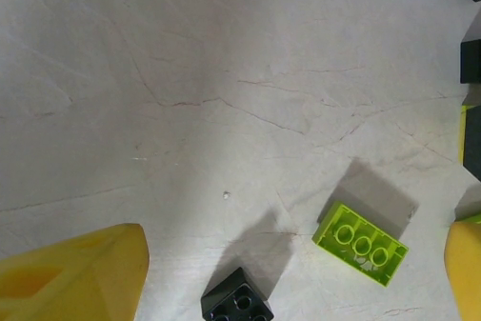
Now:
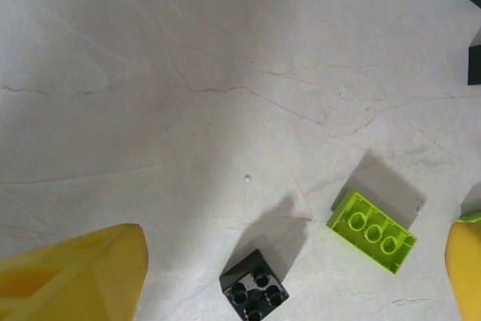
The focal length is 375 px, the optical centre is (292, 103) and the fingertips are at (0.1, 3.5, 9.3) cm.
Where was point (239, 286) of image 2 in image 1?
[220, 309]
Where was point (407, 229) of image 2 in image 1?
[397, 239]
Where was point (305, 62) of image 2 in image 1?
[284, 68]
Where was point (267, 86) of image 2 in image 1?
[243, 96]
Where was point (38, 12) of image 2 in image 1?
out of view
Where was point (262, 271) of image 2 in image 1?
[244, 293]
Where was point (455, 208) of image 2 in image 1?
[449, 212]
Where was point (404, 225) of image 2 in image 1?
[394, 235]
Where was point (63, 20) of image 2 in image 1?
[15, 37]
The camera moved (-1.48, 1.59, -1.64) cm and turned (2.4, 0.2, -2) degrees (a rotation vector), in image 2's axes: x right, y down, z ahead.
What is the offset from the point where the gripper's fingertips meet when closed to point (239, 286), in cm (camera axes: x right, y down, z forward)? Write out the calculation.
Match in image 1: (220, 309)
Lens distortion: small
Corrected for the turn = (220, 309) rotated by (-2.4, -0.2, 2) degrees = (209, 327)
Disparity in y = 327 − 286 = 41 px
Pixels from centre = 327 − 103 = 224 px
Depth = (focal length × move down − pixels from centre × move ahead) ÷ disparity = (375 × 1.59 − 224 × (-1.64)) ÷ 41 = (596.25 − (-367.36)) ÷ 41 = 963.61 ÷ 41 = 23.5 cm
Right of the camera = (x − centre x) × depth ÷ focal length = (239 − 292) × 23.5 ÷ 375 = -3.3 cm
Down from the camera = (y − centre y) × depth ÷ focal length = (286 − 103) × 23.5 ÷ 375 = 11.5 cm
From the fingertips = (right, down, depth) − fingertips = (-3.3, 11.5, 23.5) − (0.1, 3.5, 9.3) = (-3.4, 8.0, 14.2) cm
Between the fingers? no
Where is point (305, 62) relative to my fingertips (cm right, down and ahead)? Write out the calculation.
Match in image 1: (284, 68)
Lens distortion: small
Corrected for the turn = (284, 68) rotated by (-2.4, -0.2, 2) degrees = (284, 84)
Disparity in y = 84 − 62 = 22 px
Pixels from centre = 84 − 103 = -19 px
Depth = (focal length × move down − pixels from centre × move ahead) ÷ disparity = (375 × 1.59 − (-19) × (-1.64)) ÷ 22 = (596.25 − 31.16) ÷ 22 = 565.09 ÷ 22 = 25.7 cm
Right of the camera = (x − centre x) × depth ÷ focal length = (305 − 292) × 25.7 ÷ 375 = 0.9 cm
Down from the camera = (y − centre y) × depth ÷ focal length = (62 − 103) × 25.7 ÷ 375 = -2.8 cm
From the fingertips = (right, down, depth) − fingertips = (0.9, -2.8, 25.7) − (0.1, 3.5, 9.3) = (0.8, -6.3, 16.4) cm
Between the fingers? no
